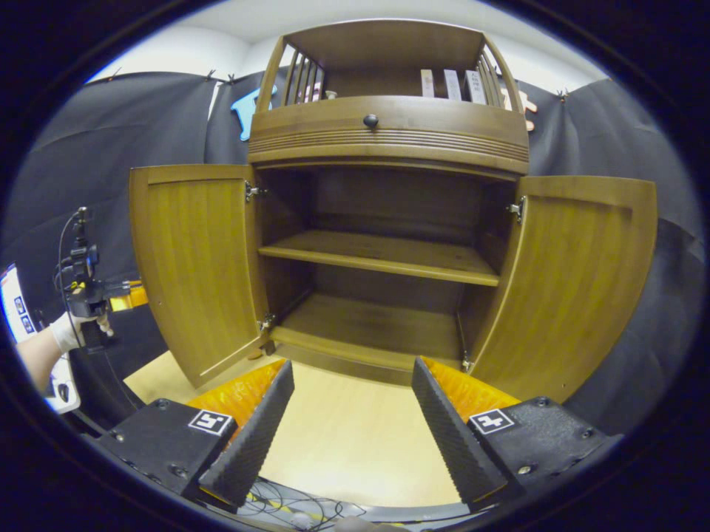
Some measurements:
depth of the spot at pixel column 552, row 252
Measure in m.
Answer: 0.233 m
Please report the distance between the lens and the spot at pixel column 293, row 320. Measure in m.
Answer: 0.726 m
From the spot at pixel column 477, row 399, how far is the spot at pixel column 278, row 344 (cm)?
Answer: 74.5 cm
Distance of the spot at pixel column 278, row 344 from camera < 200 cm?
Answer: yes
